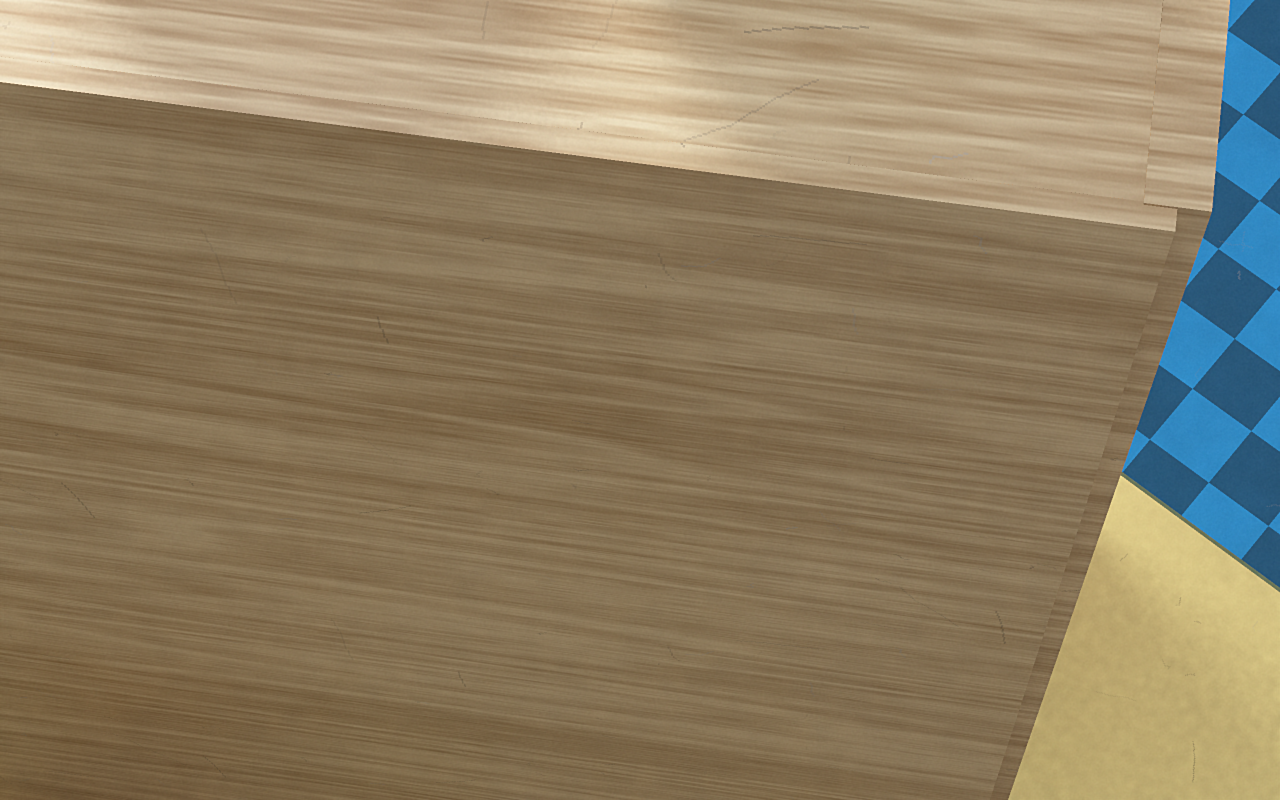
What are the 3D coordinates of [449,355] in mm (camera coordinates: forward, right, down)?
(483, -31, -7)

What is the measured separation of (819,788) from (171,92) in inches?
12.07

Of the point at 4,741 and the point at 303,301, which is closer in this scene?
the point at 303,301

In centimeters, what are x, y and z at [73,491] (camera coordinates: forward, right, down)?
(57.0, -10.8, 1.7)

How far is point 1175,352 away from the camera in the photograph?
5.398 feet

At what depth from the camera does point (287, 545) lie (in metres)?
0.579

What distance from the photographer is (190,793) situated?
764 millimetres

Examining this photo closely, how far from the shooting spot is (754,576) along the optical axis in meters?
0.556

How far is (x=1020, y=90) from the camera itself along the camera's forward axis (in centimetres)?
41.6

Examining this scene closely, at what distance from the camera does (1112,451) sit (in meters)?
0.487

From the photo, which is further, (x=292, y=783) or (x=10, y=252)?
(x=292, y=783)

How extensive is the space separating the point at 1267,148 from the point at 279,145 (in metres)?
1.338

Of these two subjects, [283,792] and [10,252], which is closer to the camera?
[10,252]

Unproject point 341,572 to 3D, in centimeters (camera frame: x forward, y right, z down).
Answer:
(58.9, -5.9, 3.4)

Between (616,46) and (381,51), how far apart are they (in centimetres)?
3.3

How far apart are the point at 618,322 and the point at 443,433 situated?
0.208 ft

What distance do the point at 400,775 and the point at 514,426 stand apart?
0.231m

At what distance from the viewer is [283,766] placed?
2.385 ft

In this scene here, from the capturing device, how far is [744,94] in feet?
1.367

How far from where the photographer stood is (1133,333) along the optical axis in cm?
43.8

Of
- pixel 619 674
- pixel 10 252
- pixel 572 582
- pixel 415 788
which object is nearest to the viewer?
pixel 10 252

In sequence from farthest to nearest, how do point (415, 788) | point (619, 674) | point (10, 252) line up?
point (415, 788)
point (619, 674)
point (10, 252)

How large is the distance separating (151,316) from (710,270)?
10.2 cm
